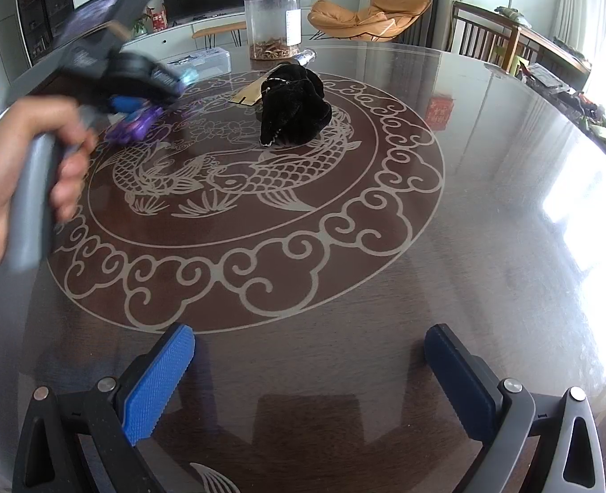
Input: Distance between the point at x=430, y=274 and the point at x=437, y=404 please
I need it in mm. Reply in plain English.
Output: As the crow flies, the point at x=430, y=274 to the point at x=437, y=404 is 65 mm.
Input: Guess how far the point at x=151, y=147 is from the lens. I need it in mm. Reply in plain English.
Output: The estimated depth of the point at x=151, y=147 from the camera is 206 mm.
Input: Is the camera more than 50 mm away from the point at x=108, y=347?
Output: Yes
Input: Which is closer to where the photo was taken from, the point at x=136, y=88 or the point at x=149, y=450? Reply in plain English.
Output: The point at x=136, y=88 and the point at x=149, y=450 differ in depth, and the closer of them is the point at x=149, y=450.
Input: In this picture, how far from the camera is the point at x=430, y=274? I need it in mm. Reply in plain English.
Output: The point at x=430, y=274 is at a depth of 129 mm.
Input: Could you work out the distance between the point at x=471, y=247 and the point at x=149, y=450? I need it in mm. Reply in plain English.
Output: In the real scene, the point at x=471, y=247 and the point at x=149, y=450 are separated by 195 mm, point to point.
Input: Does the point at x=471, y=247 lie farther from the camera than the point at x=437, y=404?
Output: Yes
